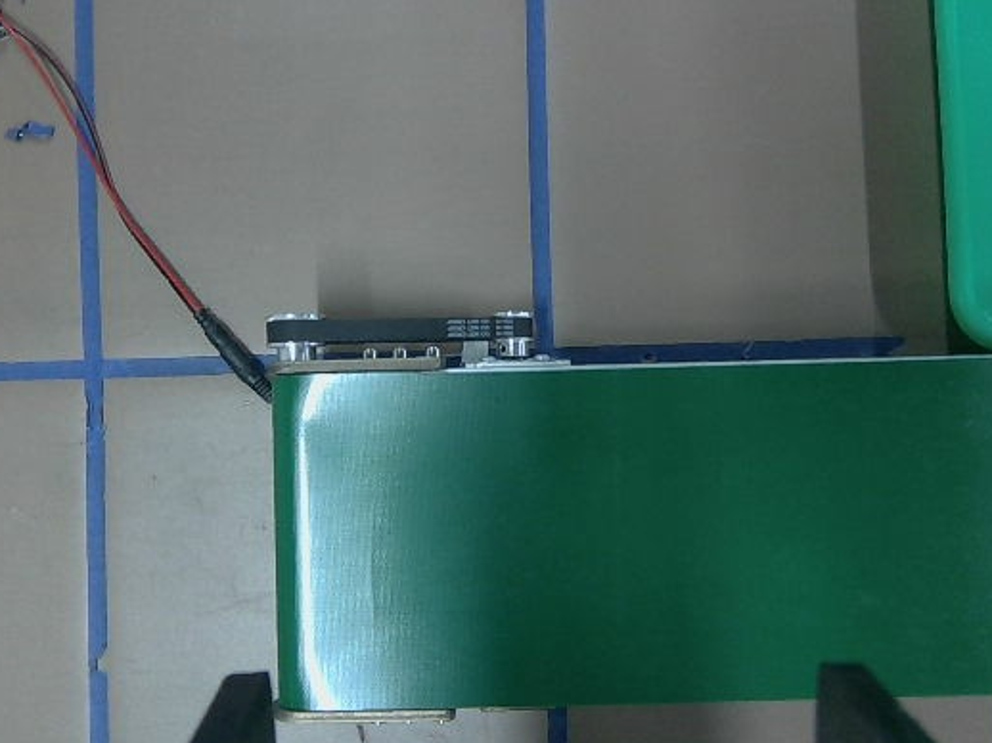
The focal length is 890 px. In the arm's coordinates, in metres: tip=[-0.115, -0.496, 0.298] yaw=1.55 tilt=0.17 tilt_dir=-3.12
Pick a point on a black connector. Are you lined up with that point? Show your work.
Black connector: pixel (223, 337)
Where the gripper would land: (506, 528)
Error right in the picture ≈ -0.144 m
Error up in the picture ≈ 0.093 m
Picture right, in the arm's axes = (cos(yaw), sin(yaw)) = (cos(1.55), sin(1.55)) = (0.021, 1.000)
Picture up, in the arm's axes = (-sin(yaw), cos(yaw)) = (-1.000, 0.021)
Move = error right × picture right + error up × picture up = -0.144 × (0.021, 1.000) + 0.093 × (-1.000, 0.021) = (-0.096, -0.142) m
Goal = tip + move = (-0.115, -0.496) + (-0.096, -0.142) = (-0.211, -0.638) m
Length of the move = √((-0.096)² + (-0.142)²) = 0.171 m
Lined up (within 0.02 m)? 0.171 ≥ 0.02, so no
